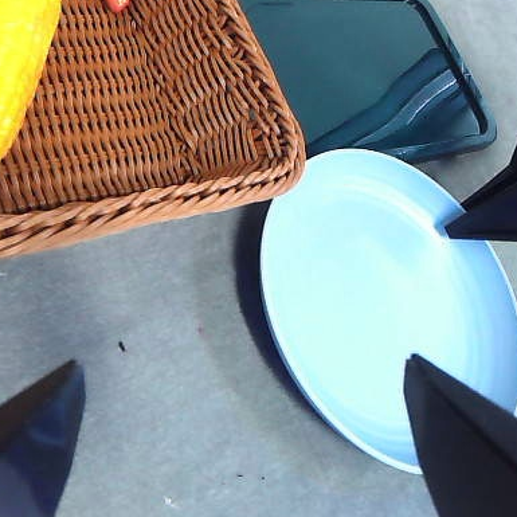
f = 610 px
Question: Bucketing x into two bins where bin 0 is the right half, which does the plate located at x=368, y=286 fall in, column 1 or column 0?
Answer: column 0

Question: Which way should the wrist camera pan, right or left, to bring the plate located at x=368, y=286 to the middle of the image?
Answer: right

